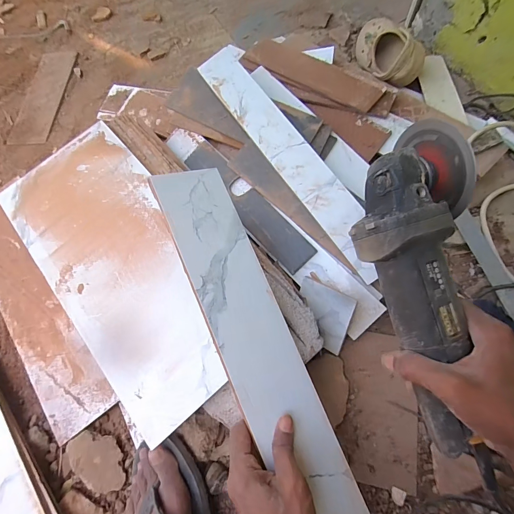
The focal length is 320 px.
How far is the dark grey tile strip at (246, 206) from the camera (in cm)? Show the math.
Edge pixels: (192, 152), (305, 264)
Real size: about 27.9 cm
Size in pixels = sqrt((305 - 192)^2 + (264 - 152)^2) = 159 px
Depth = focal length * real size / size in pixels = 320 * 27.9 / 159 = 56.2 cm
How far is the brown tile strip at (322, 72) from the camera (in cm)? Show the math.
Edge pixels: (251, 47), (376, 102)
Real size: about 26.4 cm
Size in pixels = sqrt((376 - 251)^2 + (102 - 47)^2) = 137 px
Depth = focal length * real size / size in pixels = 320 * 26.4 / 137 = 61.7 cm
